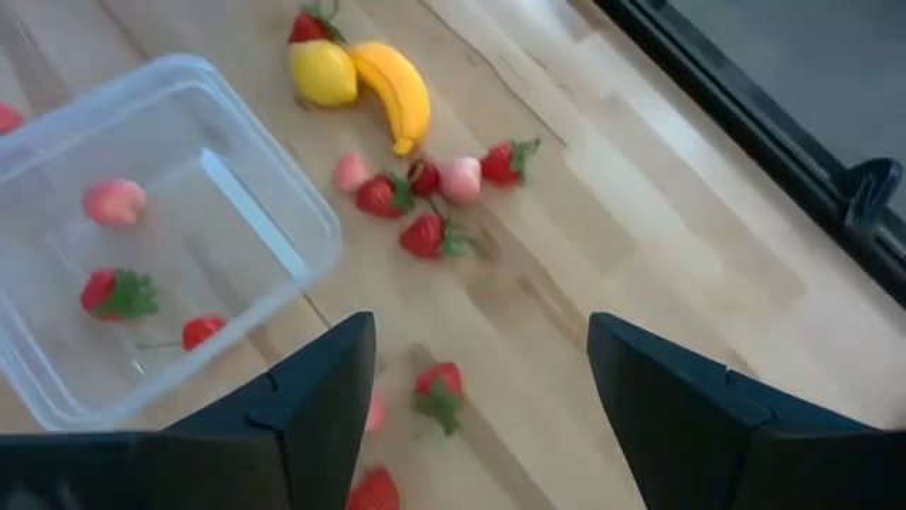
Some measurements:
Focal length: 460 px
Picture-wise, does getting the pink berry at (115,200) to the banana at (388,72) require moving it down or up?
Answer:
up
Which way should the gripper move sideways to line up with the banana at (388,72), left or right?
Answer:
left
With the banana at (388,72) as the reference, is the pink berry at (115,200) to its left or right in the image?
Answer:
left
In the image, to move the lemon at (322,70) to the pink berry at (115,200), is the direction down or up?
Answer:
down
